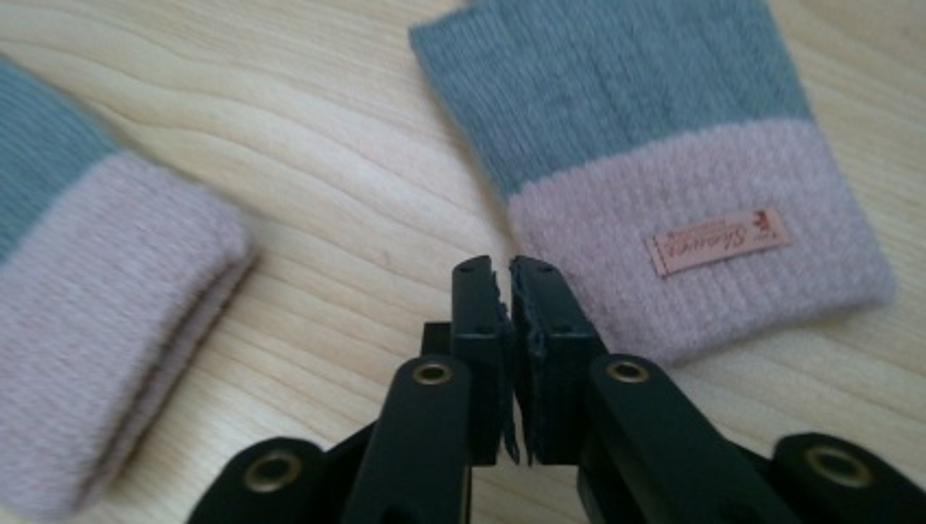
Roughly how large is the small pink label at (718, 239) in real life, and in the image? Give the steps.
Physical size ≈ 3.5 cm
Edge pixels: (652, 257), (782, 223)
Size in pixels = √((782 - 652)² + (257 - 223)²) = 134 px
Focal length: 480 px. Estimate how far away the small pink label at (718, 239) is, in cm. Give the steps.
Distance = focal length × physical size / size in pixels = 480 × 3.5 / 134 = 12.5 cm
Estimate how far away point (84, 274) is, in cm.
11.7
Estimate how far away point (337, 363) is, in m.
0.122
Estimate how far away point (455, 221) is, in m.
0.133
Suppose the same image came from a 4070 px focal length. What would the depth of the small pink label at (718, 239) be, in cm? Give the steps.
Distance = focal length × physical size / size in pixels = 4070 × 3.5 / 134 = 106.3 cm
